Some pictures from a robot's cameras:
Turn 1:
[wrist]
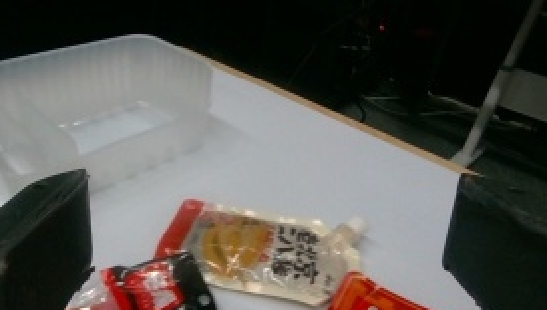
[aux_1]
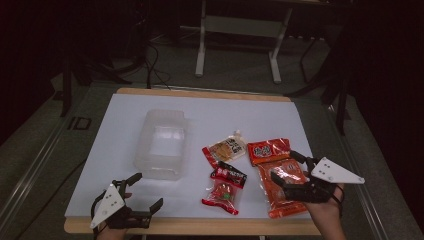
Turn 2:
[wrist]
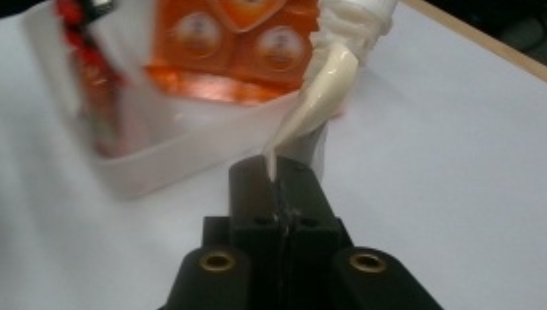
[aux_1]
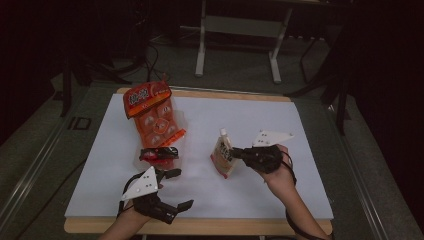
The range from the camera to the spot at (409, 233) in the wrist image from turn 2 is twelve inches.
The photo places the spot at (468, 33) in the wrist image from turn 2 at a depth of twenty inches.
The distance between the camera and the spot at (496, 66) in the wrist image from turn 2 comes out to seventeen inches.
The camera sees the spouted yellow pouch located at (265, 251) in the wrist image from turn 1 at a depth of thirteen inches.
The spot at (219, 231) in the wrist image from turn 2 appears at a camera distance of four inches.
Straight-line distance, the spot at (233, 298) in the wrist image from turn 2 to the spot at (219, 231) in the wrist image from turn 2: one inch.
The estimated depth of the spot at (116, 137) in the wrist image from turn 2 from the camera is eleven inches.
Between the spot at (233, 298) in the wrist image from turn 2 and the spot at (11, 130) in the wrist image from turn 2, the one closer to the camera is the spot at (233, 298) in the wrist image from turn 2.
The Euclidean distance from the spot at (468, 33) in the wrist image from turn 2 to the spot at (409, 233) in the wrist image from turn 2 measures twelve inches.
